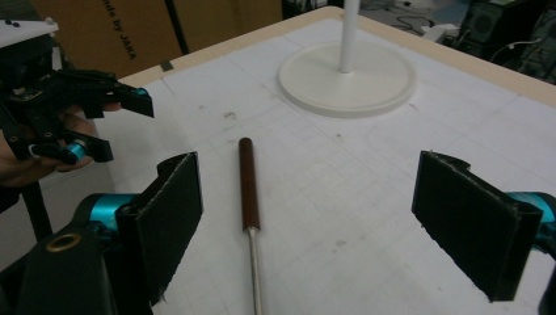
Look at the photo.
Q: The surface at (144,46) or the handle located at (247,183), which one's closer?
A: handle located at (247,183)
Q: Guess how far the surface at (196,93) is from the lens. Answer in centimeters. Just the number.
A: 45.8
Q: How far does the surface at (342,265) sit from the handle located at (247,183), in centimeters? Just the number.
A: 12.3
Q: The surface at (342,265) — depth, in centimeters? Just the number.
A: 24.5
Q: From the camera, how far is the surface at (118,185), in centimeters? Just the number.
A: 33.3
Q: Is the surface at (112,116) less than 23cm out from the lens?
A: No
